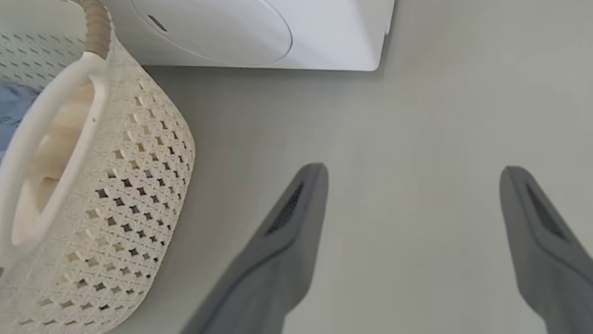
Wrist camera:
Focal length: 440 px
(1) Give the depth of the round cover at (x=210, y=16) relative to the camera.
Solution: 30.2 centimeters
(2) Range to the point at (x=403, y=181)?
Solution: 30.6 centimeters
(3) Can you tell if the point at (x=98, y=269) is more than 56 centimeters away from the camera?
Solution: No
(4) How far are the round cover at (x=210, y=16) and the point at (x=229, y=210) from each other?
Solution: 14.0 centimeters
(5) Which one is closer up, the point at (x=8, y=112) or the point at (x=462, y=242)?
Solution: The point at (x=462, y=242)
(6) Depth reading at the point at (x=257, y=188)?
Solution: 34.6 centimeters
